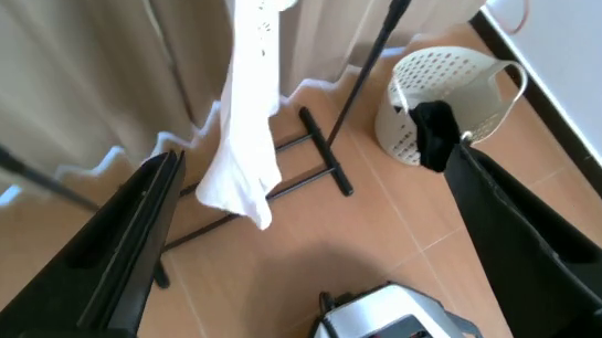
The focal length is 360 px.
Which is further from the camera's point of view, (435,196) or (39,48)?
(435,196)

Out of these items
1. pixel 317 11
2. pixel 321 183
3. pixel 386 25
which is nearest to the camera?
pixel 386 25

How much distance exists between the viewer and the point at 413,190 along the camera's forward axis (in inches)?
57.12

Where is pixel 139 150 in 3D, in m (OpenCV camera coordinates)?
(-0.584, -0.066, 1.285)

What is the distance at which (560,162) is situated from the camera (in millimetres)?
1565

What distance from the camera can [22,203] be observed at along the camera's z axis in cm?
129.2

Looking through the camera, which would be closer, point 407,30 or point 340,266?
point 340,266

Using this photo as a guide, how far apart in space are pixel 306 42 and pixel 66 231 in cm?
110.7

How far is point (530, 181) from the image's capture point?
151.9 centimetres

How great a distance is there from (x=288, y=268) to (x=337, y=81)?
0.83 meters

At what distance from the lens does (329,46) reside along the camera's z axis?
1385mm

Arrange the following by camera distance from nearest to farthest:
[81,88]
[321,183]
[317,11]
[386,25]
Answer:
[386,25]
[81,88]
[317,11]
[321,183]

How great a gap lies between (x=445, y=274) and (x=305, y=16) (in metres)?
1.04

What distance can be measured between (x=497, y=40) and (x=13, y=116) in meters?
1.89

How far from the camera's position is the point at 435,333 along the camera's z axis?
1.03m

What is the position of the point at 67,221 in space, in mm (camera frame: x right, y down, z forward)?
(-857, 193, 1285)

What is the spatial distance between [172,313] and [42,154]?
2.205 ft

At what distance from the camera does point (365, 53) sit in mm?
1540

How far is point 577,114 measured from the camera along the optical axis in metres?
1.50

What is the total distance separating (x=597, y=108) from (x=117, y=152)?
1856 millimetres

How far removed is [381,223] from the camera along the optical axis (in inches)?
54.76

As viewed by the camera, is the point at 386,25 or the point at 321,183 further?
the point at 321,183

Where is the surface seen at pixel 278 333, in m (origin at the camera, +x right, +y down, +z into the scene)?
(-0.076, 0.559, 1.213)
